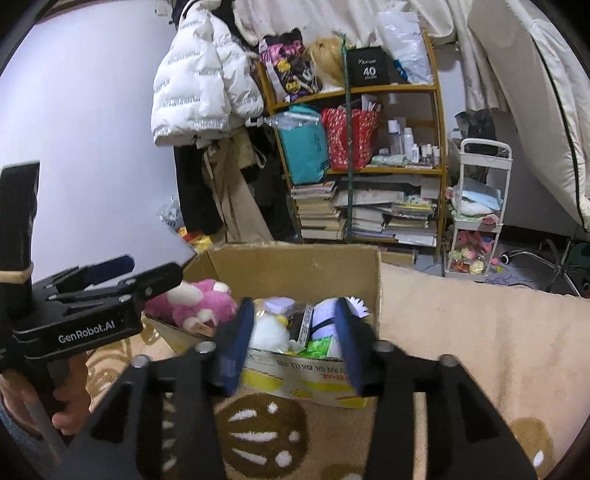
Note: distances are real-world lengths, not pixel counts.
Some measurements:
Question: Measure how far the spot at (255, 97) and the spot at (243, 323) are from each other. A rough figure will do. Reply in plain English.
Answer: A string stretched from the spot at (255, 97) to the spot at (243, 323) would measure 0.92 meters.

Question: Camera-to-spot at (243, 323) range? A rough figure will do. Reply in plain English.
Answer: The spot at (243, 323) appears at a camera distance of 0.10 meters.

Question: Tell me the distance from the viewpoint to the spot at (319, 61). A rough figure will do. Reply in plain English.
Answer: The distance between the lens and the spot at (319, 61) is 0.68 meters.

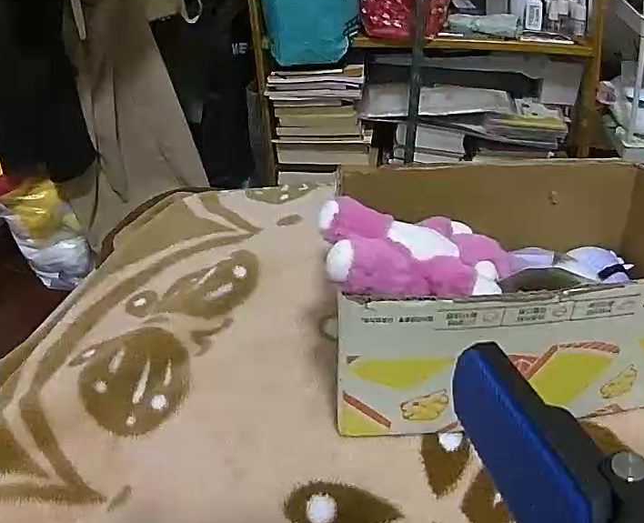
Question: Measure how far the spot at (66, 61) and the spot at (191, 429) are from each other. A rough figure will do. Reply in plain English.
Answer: A string stretched from the spot at (66, 61) to the spot at (191, 429) would measure 0.81 meters.

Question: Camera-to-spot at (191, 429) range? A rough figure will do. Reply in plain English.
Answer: The spot at (191, 429) appears at a camera distance of 0.35 meters.

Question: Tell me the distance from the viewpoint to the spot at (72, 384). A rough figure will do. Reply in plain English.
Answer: The distance between the lens and the spot at (72, 384) is 0.37 meters.

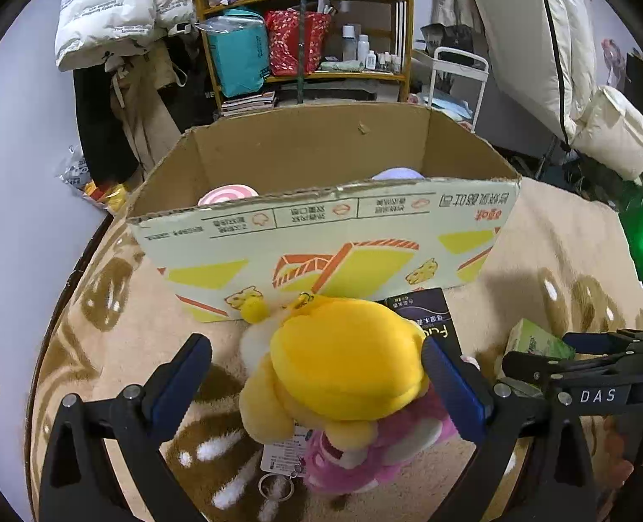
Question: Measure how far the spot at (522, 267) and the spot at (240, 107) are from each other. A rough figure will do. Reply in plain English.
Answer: A string stretched from the spot at (522, 267) to the spot at (240, 107) would measure 0.93 meters.

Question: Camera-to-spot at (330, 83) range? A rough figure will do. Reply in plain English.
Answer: The spot at (330, 83) appears at a camera distance of 0.78 meters.

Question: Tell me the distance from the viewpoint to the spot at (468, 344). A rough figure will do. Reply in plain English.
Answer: The distance between the lens and the spot at (468, 344) is 0.18 meters.

